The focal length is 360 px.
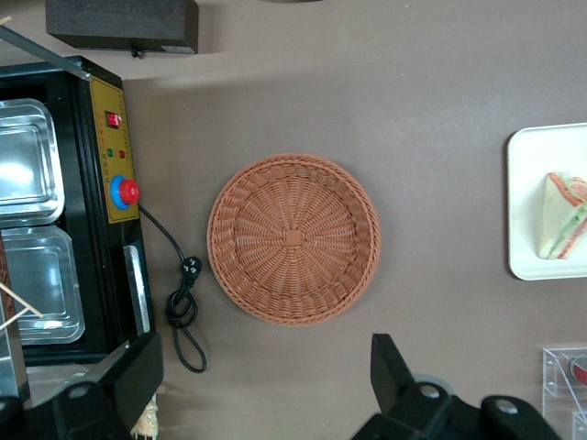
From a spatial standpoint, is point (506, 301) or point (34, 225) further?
point (506, 301)

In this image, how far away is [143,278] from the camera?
60.2 cm

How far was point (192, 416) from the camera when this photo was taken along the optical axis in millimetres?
708

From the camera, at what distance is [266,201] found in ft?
2.077

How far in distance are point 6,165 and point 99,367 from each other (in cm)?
34.2

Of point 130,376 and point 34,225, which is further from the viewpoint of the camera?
point 34,225

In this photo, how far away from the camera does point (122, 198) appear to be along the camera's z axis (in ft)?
1.893

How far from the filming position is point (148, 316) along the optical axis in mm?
603

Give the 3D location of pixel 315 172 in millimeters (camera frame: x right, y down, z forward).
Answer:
(32, -88, 600)

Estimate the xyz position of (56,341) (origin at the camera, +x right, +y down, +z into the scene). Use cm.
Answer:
(-38.6, 18.8, 56.9)

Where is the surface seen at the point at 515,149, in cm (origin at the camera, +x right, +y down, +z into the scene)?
(37.5, -12.9, 60.6)

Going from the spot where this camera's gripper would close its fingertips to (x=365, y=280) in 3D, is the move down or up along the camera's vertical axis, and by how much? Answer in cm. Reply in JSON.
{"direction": "down", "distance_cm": 4.0}

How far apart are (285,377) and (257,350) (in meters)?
0.076

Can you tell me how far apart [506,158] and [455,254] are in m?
0.188

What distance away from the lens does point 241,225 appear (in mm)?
643

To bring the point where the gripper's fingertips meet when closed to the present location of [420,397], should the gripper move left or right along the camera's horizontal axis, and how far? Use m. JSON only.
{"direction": "right", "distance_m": 0.048}

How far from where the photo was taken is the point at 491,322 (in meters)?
0.646

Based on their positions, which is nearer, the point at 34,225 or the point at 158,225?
the point at 34,225

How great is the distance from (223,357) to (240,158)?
1.256 feet

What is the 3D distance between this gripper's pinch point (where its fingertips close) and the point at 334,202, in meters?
0.474

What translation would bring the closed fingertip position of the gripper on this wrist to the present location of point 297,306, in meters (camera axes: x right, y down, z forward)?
(0.015, 0.094, 0.473)

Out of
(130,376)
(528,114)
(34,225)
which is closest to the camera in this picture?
(130,376)

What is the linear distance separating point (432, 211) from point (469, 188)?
7.4 centimetres

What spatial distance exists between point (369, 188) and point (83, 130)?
46.5 cm

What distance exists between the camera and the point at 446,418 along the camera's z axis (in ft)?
0.311

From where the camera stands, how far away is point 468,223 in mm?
629

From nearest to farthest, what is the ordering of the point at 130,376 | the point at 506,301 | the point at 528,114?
the point at 130,376 < the point at 528,114 < the point at 506,301
